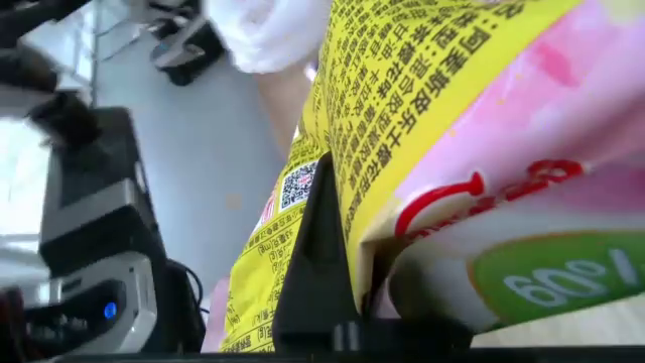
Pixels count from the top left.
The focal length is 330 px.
Depth order question: does the spot at (250, 281) come after the spot at (167, 264) going away from the camera? Yes or no?
No
Is it the case that the spot at (252, 327) is closer to the camera than the spot at (116, 267)? Yes or no?
Yes
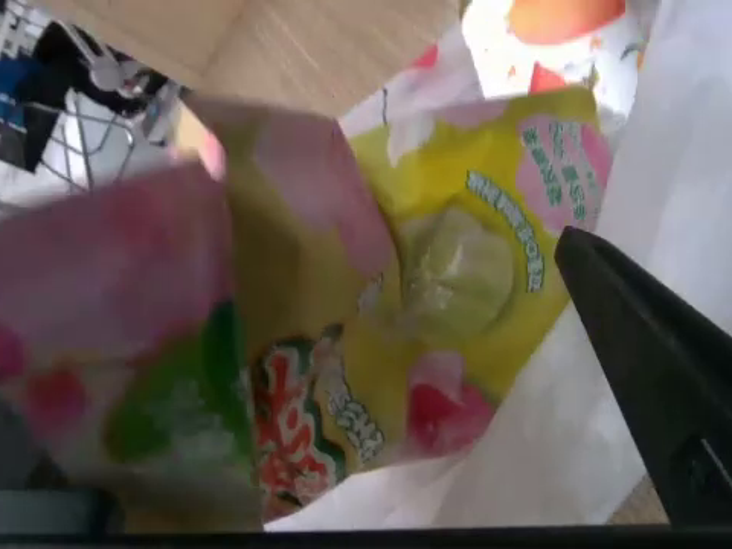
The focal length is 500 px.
Depth order question: does the spot at (20, 54) come after the spot at (622, 502) going away from the camera? Yes or no?
Yes
Is it the case that the spot at (9, 144) is closer to the camera than the spot at (186, 73)? Yes or no?
No
